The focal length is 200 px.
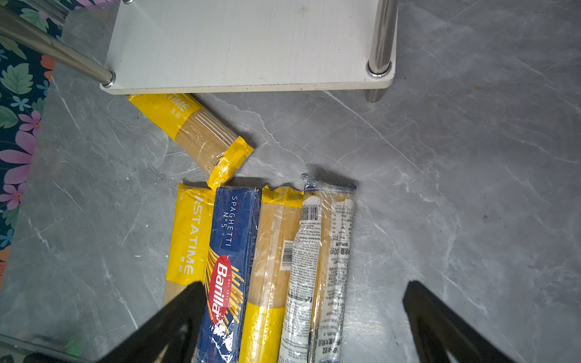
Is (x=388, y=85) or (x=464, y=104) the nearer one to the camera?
(x=388, y=85)

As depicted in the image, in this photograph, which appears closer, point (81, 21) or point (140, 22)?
point (140, 22)

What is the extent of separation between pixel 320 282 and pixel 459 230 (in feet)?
0.636

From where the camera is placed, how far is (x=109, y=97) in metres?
0.453

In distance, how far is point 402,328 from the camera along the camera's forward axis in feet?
0.875

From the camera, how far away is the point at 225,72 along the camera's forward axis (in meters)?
0.312

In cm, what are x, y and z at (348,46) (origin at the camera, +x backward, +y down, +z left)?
(-27.4, -16.2, -6.0)

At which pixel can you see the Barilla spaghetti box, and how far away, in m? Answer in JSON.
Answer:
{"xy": [229, 251], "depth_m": 0.295}

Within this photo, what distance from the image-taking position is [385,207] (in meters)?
0.294

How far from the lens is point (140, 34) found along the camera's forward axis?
14.41 inches

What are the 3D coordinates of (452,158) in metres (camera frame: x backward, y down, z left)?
(-0.285, -0.021, -0.208)

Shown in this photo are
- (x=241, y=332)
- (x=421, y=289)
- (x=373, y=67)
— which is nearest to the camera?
(x=421, y=289)

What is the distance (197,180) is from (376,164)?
1.016 ft

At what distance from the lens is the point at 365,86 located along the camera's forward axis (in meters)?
0.269

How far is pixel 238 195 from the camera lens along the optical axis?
1.021ft

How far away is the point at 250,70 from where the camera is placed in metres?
0.302

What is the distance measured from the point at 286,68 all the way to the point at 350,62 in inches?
3.47

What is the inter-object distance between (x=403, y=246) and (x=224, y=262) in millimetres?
251
